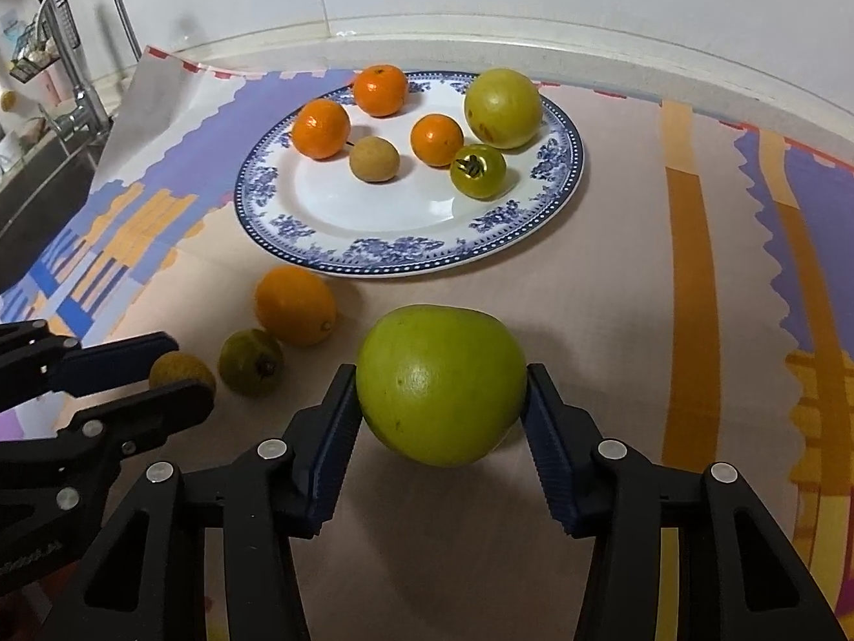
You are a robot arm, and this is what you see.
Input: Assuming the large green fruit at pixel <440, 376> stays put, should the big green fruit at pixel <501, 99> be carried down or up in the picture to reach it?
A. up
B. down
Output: B
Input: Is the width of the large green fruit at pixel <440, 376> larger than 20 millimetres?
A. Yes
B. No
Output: A
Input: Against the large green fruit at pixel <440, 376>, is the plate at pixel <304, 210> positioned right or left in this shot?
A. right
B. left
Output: B
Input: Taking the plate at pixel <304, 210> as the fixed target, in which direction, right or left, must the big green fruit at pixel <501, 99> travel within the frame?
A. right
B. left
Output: B
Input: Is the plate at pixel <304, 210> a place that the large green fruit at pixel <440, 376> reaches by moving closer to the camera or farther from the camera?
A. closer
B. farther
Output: B
